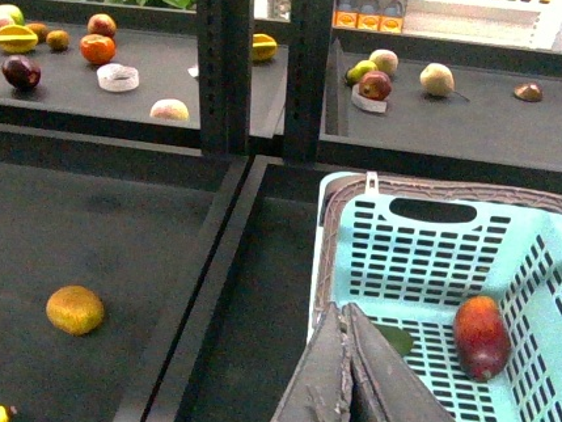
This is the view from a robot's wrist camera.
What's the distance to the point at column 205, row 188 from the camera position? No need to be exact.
I'd estimate 95 cm.
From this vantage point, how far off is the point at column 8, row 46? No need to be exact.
I'd estimate 144 cm.
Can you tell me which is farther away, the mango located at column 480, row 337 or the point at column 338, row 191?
My answer is the mango located at column 480, row 337.
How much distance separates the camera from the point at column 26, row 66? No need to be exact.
That's 123 cm.
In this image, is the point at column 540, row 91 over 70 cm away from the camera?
Yes
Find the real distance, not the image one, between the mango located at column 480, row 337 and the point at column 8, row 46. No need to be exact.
Around 142 cm.
